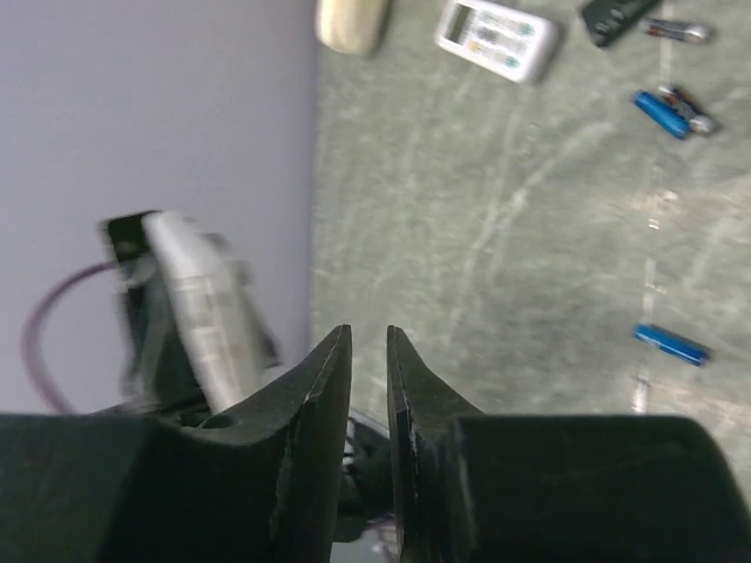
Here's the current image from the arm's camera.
In this view, are the fingertips located to the left of the slim black remote at 608,18?
yes

Is the gripper located left or right of the remote control at 499,38 in the camera view?
left

